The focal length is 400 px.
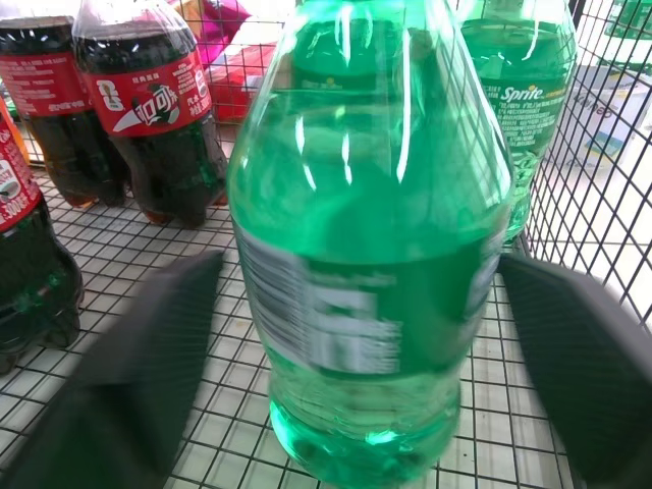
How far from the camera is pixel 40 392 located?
17.6 cm

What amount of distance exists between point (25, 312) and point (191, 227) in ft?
0.386

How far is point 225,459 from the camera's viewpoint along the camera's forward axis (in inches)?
5.87

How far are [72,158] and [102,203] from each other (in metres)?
0.054

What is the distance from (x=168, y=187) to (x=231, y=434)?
0.157m

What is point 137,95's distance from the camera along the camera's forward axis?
0.703 feet

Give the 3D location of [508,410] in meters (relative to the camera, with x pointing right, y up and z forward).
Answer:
(0.077, -0.068, 0.163)

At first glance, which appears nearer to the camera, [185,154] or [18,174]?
[18,174]

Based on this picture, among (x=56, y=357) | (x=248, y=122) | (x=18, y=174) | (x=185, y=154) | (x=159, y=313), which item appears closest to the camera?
(x=159, y=313)

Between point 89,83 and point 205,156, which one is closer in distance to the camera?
point 89,83

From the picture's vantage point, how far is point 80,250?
0.263m

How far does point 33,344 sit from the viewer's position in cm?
18.4

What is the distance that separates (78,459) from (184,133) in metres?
0.215

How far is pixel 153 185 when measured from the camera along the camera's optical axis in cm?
25.0

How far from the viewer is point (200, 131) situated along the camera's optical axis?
245 mm

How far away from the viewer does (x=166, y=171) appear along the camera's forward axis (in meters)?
0.245

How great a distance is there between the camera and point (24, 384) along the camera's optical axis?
179mm

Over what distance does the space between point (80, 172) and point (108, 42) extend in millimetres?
101

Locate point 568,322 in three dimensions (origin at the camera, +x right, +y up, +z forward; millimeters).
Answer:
(44, -14, 71)

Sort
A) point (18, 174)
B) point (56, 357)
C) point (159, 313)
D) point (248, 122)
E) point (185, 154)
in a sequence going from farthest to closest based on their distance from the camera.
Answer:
point (185, 154)
point (56, 357)
point (18, 174)
point (248, 122)
point (159, 313)

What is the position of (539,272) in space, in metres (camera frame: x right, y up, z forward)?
(0.044, -0.006, 0.081)

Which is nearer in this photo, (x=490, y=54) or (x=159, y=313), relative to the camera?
(x=159, y=313)

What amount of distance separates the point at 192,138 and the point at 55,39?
91mm
